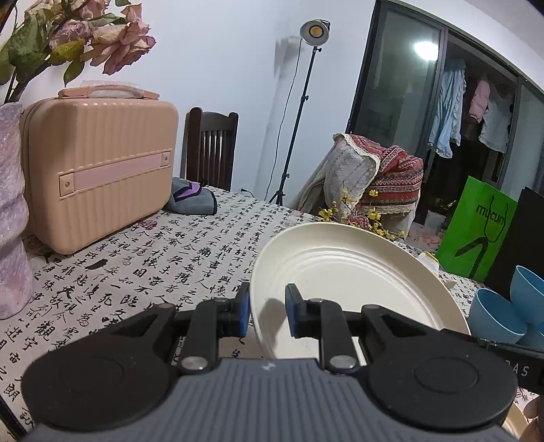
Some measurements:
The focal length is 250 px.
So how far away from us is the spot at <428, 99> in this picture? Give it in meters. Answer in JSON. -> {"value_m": 1.653}
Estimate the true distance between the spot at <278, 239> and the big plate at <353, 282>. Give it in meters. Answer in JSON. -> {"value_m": 0.078}
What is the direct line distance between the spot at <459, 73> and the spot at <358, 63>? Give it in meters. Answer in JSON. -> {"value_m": 1.442}
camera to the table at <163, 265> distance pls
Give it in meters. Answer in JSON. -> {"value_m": 0.380}
